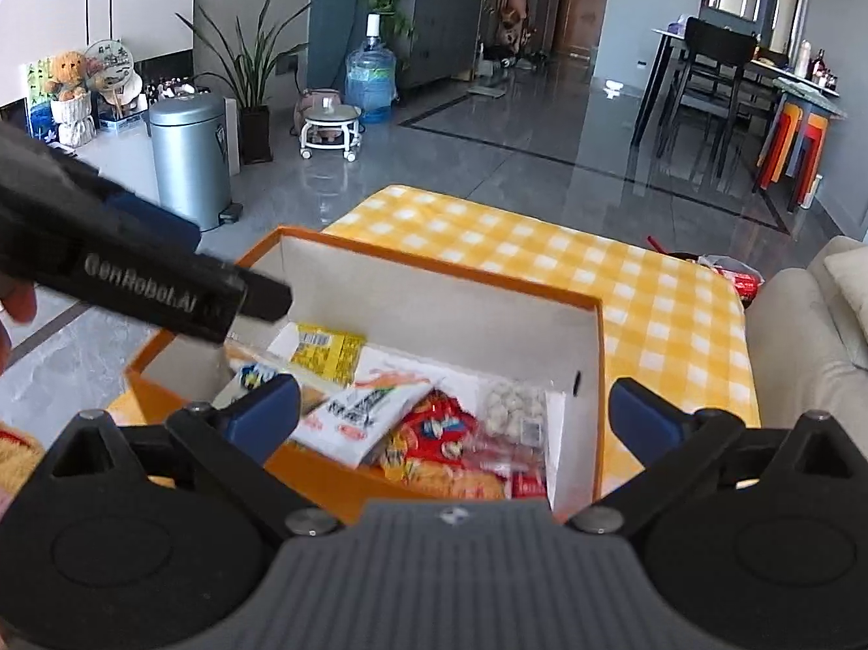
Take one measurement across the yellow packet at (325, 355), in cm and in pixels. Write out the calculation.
Physical span ≈ 5.9 cm
Endpoints: (296, 349), (358, 362)
Apparent span = √((358 − 296)² + (362 − 349)²) = 63 px
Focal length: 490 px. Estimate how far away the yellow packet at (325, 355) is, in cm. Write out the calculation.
Distance from the camera = focal length × physical span ÷ apparent span = 490 × 5.9 ÷ 63 = 45.9 cm
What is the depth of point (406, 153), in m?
2.139
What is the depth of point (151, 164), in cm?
134.5
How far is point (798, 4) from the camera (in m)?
2.881
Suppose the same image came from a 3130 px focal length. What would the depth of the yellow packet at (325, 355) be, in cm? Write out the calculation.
Distance from the camera = focal length × physical span ÷ apparent span = 3130 × 5.9 ÷ 63 = 293.1 cm
